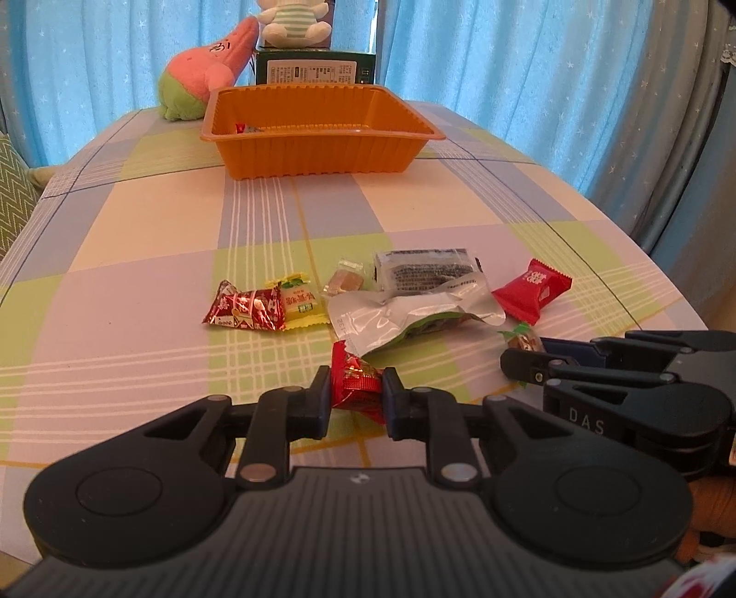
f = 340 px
What's the z-distance of pixel x=340, y=29 from the camera?
[A] 31.9 cm [B] 64.0 cm
[B]
What's the z-distance of pixel x=117, y=48 from the camera?
[A] 61.4 cm [B] 102.1 cm [C] 169.9 cm
[A]
What's the z-distance of pixel x=422, y=369 from the camera?
[A] 3.8 cm [B] 11.7 cm [C] 6.7 cm [D] 20.3 cm
[D]
What's the z-distance of pixel x=572, y=236 from the camera?
[A] 17.4 cm [B] 35.8 cm
[B]
What's the z-distance of pixel x=550, y=302 from the camera?
[A] 40.5 cm [B] 26.4 cm
[B]
What's the z-distance of pixel x=341, y=275 from the camera?
[A] 23.9 cm [B] 11.1 cm
[A]
the depth at pixel x=374, y=479?
[A] 2.1 cm [B] 3.5 cm [C] 5.8 cm
[C]
